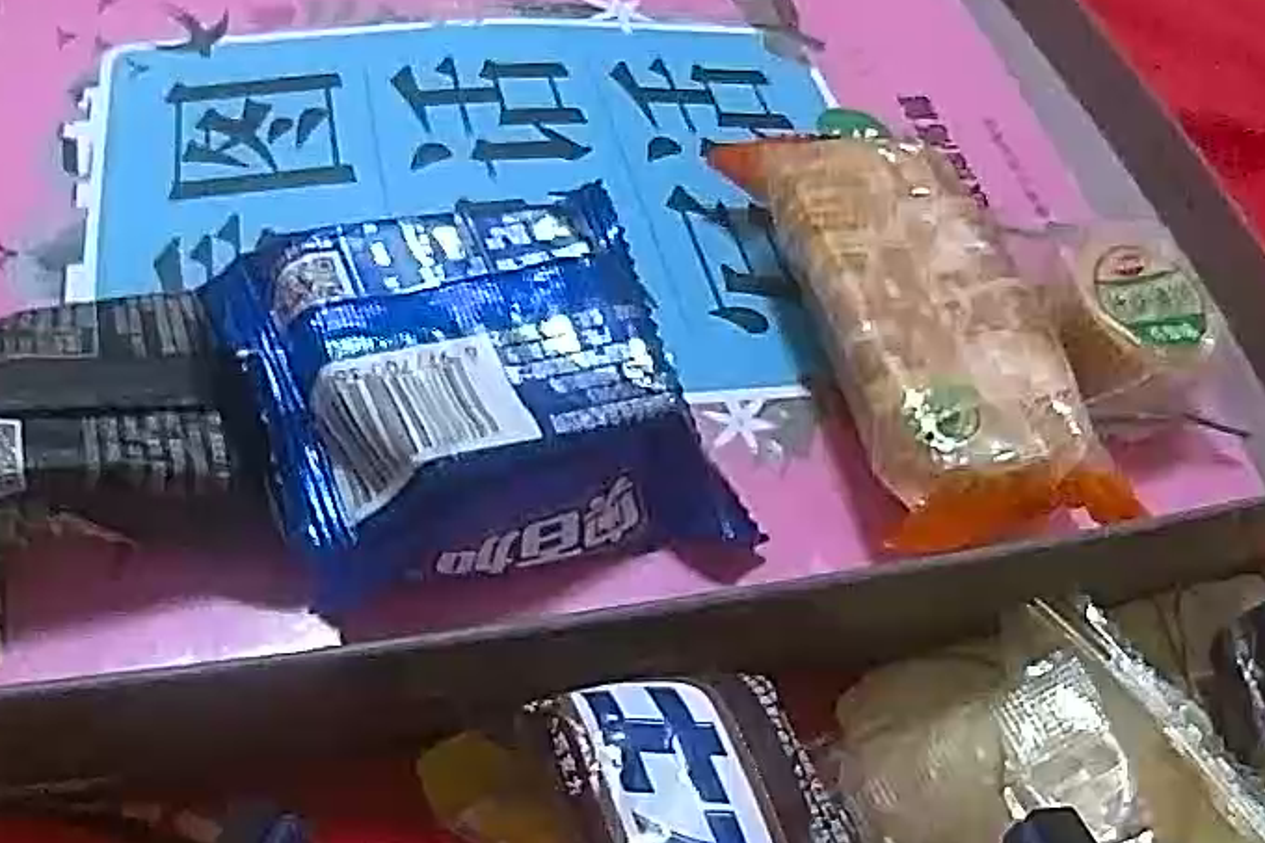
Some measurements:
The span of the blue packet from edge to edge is 6.1 cm.
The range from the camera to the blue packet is 16.0 cm.
